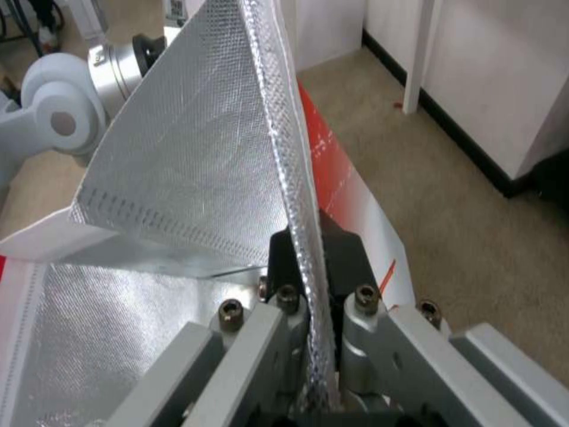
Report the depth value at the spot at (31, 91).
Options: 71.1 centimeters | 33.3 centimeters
33.3 centimeters
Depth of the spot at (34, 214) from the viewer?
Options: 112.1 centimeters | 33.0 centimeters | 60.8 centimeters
112.1 centimeters
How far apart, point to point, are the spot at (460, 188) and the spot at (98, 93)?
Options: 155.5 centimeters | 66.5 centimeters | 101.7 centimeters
101.7 centimeters
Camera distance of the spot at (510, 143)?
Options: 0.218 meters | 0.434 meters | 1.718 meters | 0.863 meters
0.863 meters
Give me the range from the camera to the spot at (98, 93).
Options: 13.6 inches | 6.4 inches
13.6 inches
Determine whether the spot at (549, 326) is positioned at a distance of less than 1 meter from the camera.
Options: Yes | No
Yes
